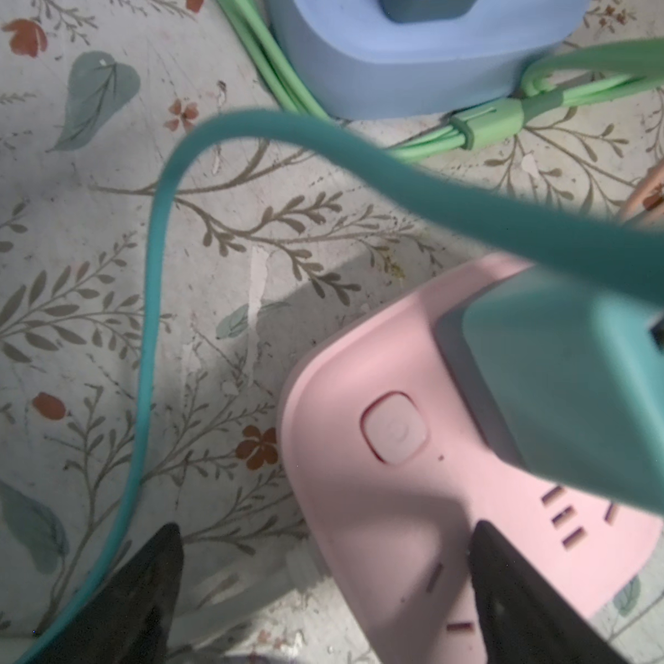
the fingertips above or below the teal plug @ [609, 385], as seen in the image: Below.
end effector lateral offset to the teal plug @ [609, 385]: 4.4 centimeters right.
